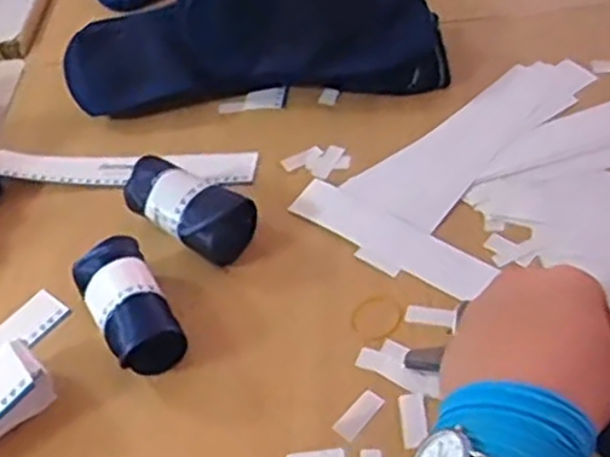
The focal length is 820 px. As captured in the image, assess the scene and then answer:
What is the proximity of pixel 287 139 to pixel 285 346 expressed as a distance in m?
0.207

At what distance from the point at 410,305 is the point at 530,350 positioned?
13.7 centimetres

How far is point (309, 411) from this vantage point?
498 mm

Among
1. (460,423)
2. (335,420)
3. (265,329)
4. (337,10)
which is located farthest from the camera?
(337,10)

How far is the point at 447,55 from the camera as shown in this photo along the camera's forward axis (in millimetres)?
648

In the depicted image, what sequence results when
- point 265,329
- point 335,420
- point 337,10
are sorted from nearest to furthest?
point 335,420 < point 265,329 < point 337,10

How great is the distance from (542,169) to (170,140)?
1.010 feet

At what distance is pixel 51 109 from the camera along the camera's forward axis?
70.8 cm

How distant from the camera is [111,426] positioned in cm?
50.4

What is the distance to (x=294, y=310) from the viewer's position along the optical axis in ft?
1.798

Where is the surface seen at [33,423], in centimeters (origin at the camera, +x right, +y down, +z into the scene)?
(-17.1, 12.3, 52.1)

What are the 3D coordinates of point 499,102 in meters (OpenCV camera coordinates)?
(0.150, -0.097, 0.625)

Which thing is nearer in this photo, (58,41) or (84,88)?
(84,88)

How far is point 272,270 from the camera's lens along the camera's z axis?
22.57 inches

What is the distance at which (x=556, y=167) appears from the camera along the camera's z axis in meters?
0.584

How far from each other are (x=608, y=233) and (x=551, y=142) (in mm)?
92

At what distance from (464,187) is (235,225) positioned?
0.166 m

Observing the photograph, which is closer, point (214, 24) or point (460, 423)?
point (460, 423)

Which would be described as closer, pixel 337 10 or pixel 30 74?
pixel 337 10

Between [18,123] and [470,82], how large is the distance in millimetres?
385

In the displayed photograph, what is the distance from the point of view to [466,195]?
58.2 centimetres

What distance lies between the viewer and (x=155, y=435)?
1.624 feet

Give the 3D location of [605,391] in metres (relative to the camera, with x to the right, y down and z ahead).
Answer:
(0.145, 0.079, 0.390)
